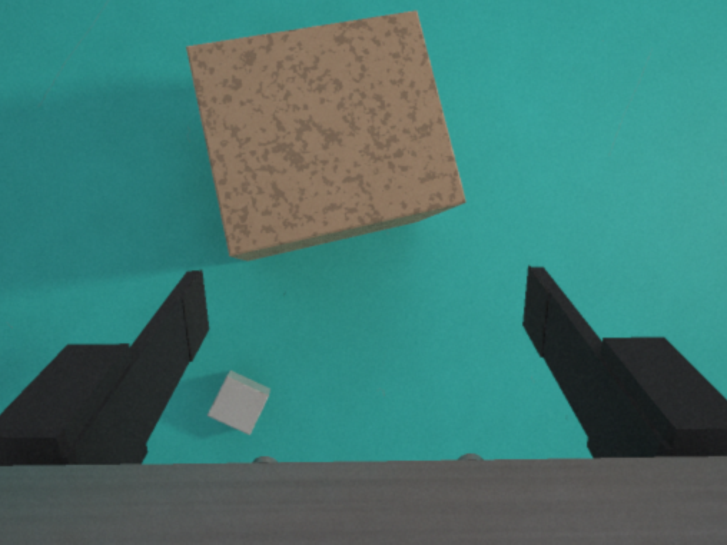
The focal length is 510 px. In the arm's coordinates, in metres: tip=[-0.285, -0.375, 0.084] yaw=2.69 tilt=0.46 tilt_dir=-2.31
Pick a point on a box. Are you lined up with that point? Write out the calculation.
Box: pixel (324, 133)
Going straight down, the gripper lands at: (337, 288)
Gap right in the picture ≈ -0.011 m
Gap up in the picture ≈ 0.059 m
Picture right, in the arm's axes = (cos(yaw), sin(yaw)) = (cos(2.69), sin(2.69)) = (-0.900, 0.436)
Picture up, in the arm's axes = (-sin(yaw), cos(yaw)) = (-0.436, -0.900)
Move = gap right × picture right + gap up × picture up = -0.011 × (-0.900, 0.436) + 0.059 × (-0.436, -0.900) = (-0.016, -0.058) m
New position = tip + move = (-0.285, -0.375) + (-0.016, -0.058) = (-0.301, -0.433) m
Distance to move = √((-0.016)² + (-0.058)²) = 0.060 m
Lined up (within 0.02 m)? 0.060 ≥ 0.02, so no
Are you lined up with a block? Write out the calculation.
Block: pixel (239, 402)
Going straight down, the gripper lands at: (337, 288)
Gap right in the picture ≈ -0.046 m
Gap up in the picture ≈ -0.051 m
Picture right, in the arm's axes = (cos(yaw), sin(yaw)) = (cos(2.69), sin(2.69)) = (-0.900, 0.436)
Picture up, in the arm's axes = (-sin(yaw), cos(yaw)) = (-0.436, -0.900)
Move = gap right × picture right + gap up × picture up = -0.046 × (-0.900, 0.436) + (-0.051) × (-0.436, -0.900) = (0.064, 0.026) m
New position = tip + move = (-0.285, -0.375) + (0.064, 0.026) = (-0.221, -0.349) m
Distance to move = √(0.064² + 0.026²) = 0.069 m
Lined up (within 0.02 m)? 0.069 ≥ 0.02, so no
